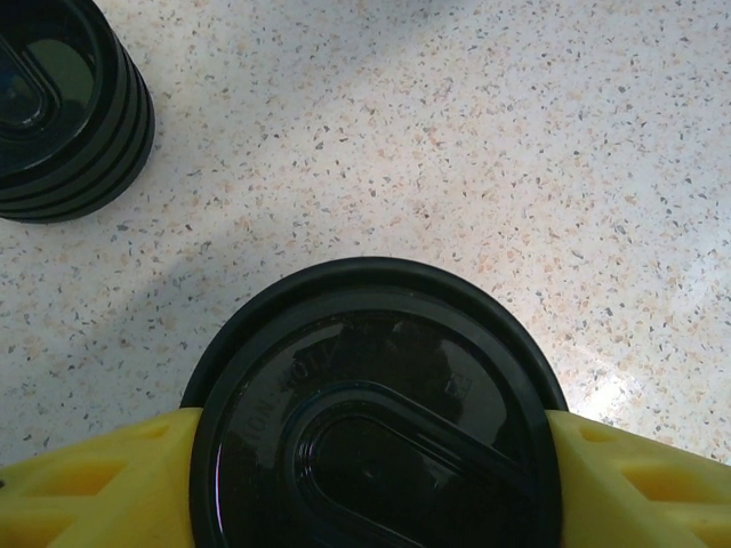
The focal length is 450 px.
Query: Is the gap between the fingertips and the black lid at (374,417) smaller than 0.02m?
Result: Yep
